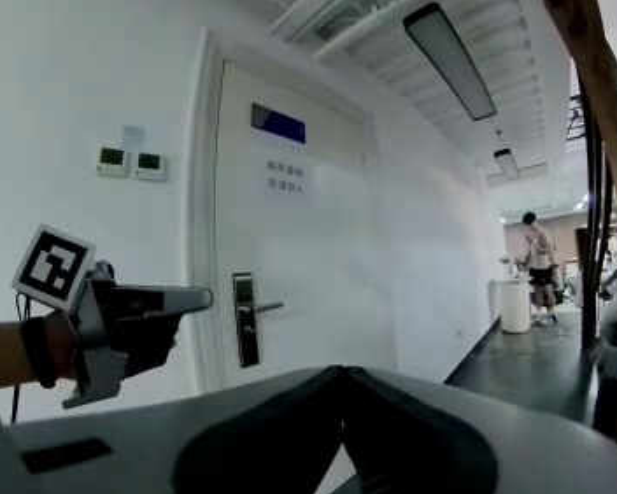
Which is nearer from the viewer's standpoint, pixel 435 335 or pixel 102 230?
pixel 102 230

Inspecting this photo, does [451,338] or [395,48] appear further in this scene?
[451,338]

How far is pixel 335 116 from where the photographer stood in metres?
1.38

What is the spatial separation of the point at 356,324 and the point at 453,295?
4.562 ft

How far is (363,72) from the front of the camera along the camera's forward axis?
164.7 cm

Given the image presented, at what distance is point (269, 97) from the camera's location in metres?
1.09

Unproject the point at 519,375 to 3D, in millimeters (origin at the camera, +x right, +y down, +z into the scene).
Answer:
(1781, 1139, 1715)

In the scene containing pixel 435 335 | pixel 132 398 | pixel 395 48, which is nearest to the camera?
pixel 132 398

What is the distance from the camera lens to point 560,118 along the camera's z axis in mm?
1737

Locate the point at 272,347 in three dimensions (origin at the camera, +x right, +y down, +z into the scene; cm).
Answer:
(-13.9, 37.4, 96.1)

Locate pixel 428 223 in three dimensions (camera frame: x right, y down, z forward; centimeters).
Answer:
(96.1, -19.2, 197.9)

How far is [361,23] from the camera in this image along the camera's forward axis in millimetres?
1052

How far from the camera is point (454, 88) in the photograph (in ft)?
4.54

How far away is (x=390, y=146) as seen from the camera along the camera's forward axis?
67.91 inches

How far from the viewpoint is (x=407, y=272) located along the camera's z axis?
1.66 meters

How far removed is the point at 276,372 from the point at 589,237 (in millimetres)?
2469

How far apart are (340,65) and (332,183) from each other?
0.86m

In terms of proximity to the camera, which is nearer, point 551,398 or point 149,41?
point 149,41

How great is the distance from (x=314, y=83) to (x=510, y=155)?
2.40m

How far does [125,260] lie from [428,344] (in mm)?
1866

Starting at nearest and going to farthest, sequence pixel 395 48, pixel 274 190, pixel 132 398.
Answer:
pixel 132 398, pixel 274 190, pixel 395 48

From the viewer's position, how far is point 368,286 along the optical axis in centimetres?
136.8

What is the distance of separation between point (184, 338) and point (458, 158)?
10.924ft
